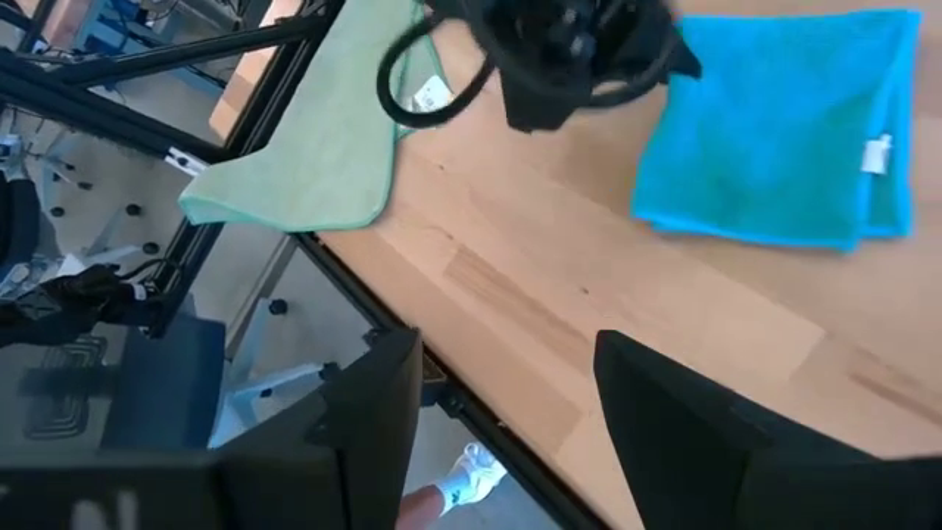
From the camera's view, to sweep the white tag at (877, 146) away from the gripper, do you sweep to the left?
No

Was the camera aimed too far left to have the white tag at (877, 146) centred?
Yes

